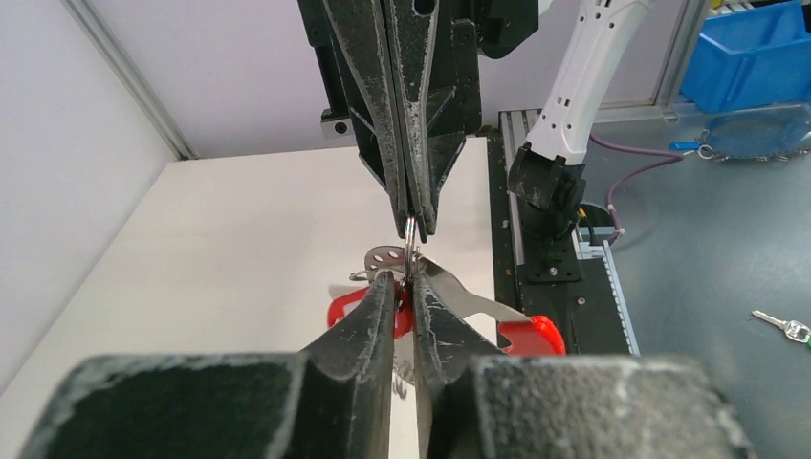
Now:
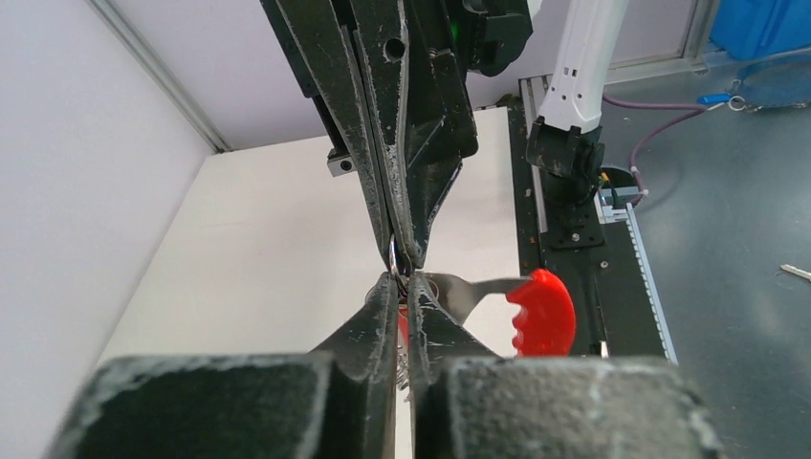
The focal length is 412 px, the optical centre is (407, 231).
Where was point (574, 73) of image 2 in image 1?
[567, 103]
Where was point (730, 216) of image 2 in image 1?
[702, 260]
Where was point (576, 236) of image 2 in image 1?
[553, 270]
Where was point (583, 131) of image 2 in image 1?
[568, 163]
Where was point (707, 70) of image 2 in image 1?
[677, 118]
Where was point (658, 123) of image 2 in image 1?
[633, 165]
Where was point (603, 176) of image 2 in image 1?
[581, 212]
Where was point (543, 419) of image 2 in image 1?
on the gripper
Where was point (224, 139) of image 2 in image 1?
[190, 147]
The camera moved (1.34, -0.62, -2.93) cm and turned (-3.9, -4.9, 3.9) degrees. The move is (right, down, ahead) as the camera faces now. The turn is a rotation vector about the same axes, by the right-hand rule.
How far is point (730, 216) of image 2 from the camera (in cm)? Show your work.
In image 1: (702, 260)
Lens distortion: small
Corrected for the turn = (702, 260) rotated by (3.9, 4.9, -3.9) degrees = (759, 210)
Shift in x = 759 - 730 = 29 px
Pixels from centre = 759 - 407 = 352 px
Depth = (focal length * move right - pixels from centre * move ahead) / shift = (412 * 1.34 - 352 * (-2.93)) / 29 = (552.08 - (-1031.36)) / 29 = 1583.44 / 29 = 54.6 cm
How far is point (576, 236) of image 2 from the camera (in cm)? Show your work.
In image 1: (553, 270)
Lens distortion: small
Corrected for the turn = (553, 270) rotated by (3.9, 4.9, -3.9) degrees = (595, 231)
Shift in x = 595 - 576 = 19 px
Pixels from centre = 595 - 407 = 188 px
Depth = (focal length * move right - pixels from centre * move ahead) / shift = (412 * 1.34 - 188 * (-2.93)) / 19 = (552.08 - (-550.84)) / 19 = 1102.92 / 19 = 58.0 cm
